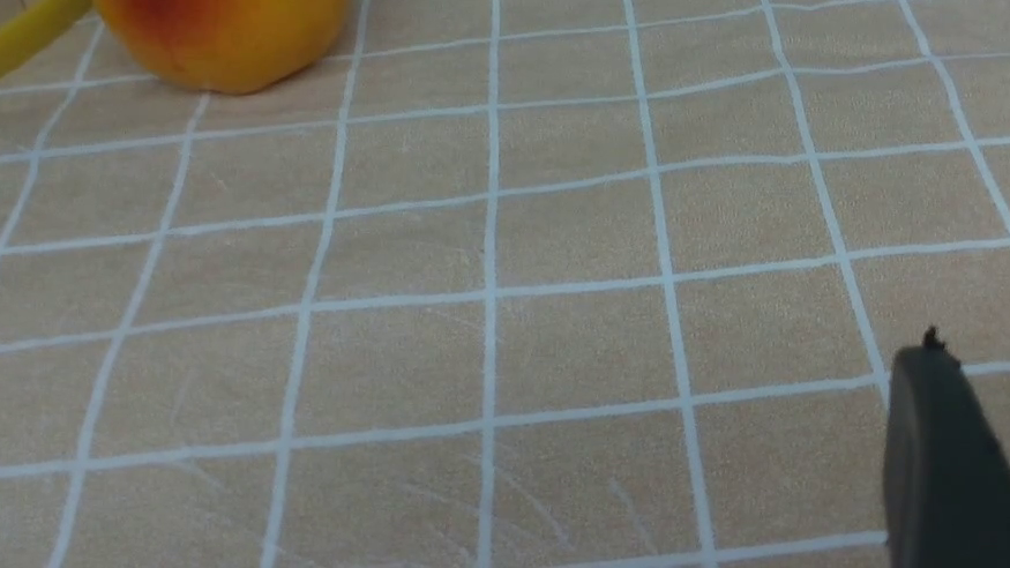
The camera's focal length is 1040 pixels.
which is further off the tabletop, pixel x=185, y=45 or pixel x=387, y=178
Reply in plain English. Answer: Pixel x=185, y=45 is higher.
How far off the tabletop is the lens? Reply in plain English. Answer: The camera is at 8.2 in.
